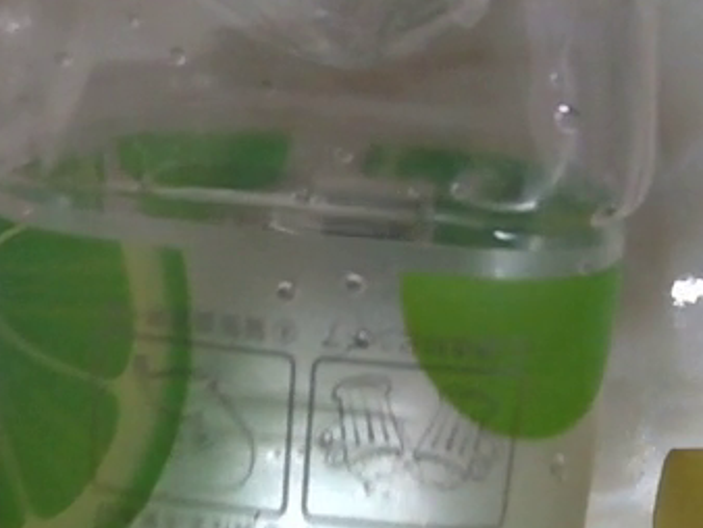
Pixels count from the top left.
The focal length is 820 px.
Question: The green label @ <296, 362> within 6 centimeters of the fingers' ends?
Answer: Yes

